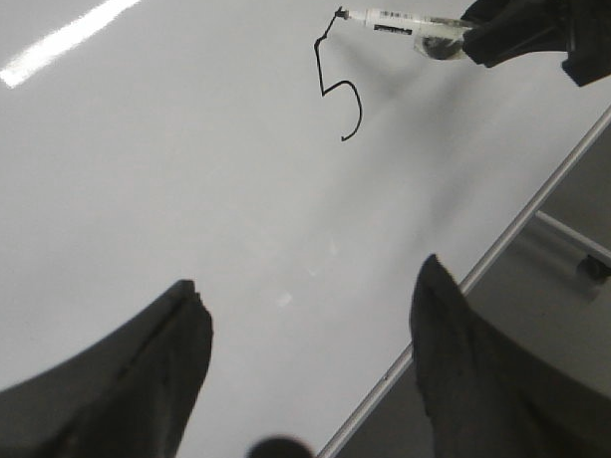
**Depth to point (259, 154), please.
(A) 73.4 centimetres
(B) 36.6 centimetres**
(B)

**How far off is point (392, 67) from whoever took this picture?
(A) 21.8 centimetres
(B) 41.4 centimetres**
(B)

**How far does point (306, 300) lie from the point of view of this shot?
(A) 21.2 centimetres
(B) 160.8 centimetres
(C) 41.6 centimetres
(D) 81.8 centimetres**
(C)

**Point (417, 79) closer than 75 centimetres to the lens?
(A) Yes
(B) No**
(A)

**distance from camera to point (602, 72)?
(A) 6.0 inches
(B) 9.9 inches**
(B)

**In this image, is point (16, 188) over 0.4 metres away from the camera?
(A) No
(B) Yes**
(A)

